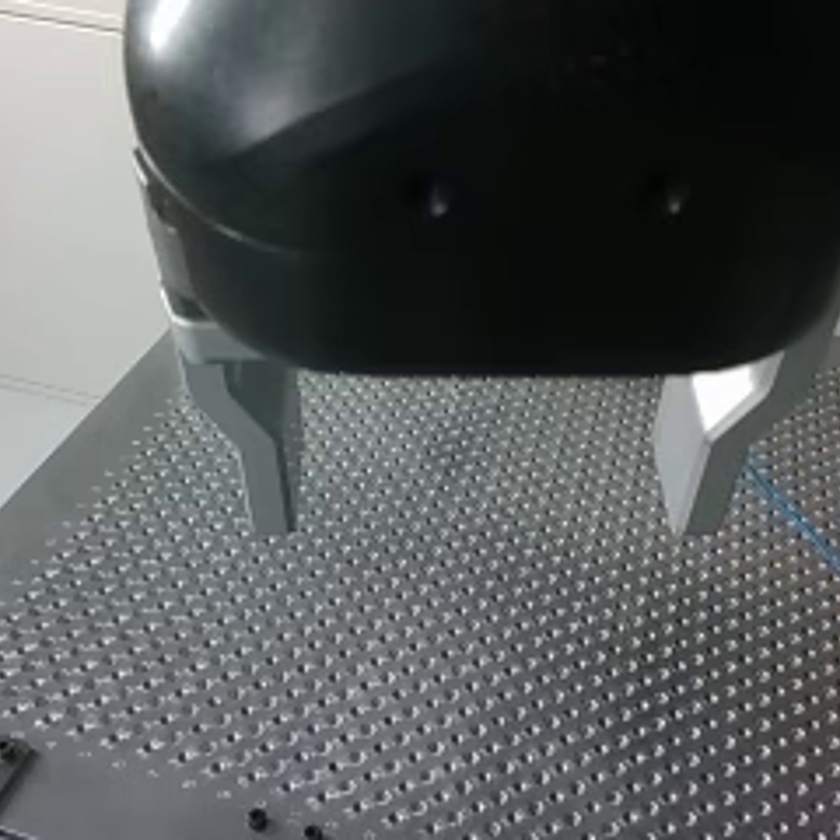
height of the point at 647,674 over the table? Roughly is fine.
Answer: It's 0 mm up.
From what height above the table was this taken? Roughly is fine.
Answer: It's 488 mm up.
